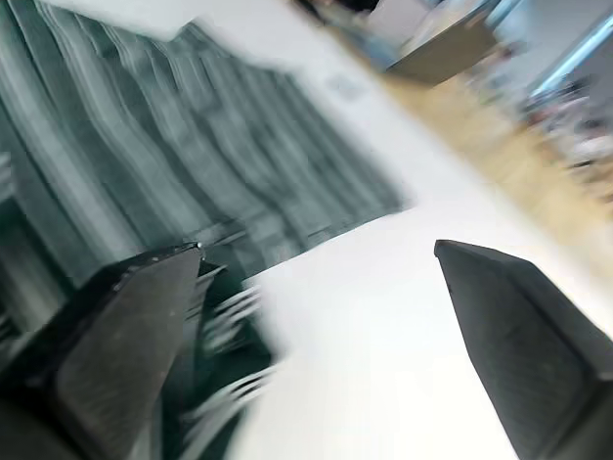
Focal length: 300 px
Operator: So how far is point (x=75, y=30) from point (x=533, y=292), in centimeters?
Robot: 34.8 centimetres.
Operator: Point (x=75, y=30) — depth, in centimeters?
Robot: 24.8 centimetres.
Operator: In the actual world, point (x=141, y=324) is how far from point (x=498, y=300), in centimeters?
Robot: 8.3 centimetres.
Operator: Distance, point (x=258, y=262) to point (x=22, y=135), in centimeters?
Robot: 15.2 centimetres.
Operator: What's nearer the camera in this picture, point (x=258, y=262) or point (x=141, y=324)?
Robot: Point (x=141, y=324).
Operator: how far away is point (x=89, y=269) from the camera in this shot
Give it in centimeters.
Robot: 14.5 centimetres.
